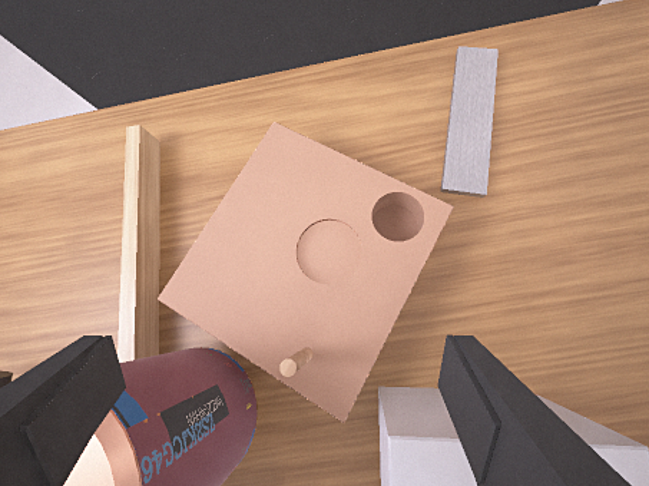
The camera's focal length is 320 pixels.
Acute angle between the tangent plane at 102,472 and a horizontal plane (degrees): 0
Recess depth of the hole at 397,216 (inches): 1
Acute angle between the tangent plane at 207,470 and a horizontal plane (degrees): 90
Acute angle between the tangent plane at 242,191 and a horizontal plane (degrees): 0
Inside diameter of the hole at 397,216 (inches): 1
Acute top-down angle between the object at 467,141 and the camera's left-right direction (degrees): 79
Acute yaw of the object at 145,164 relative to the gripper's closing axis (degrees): 82
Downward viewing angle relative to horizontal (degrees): 76
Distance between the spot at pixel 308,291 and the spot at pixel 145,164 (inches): 6
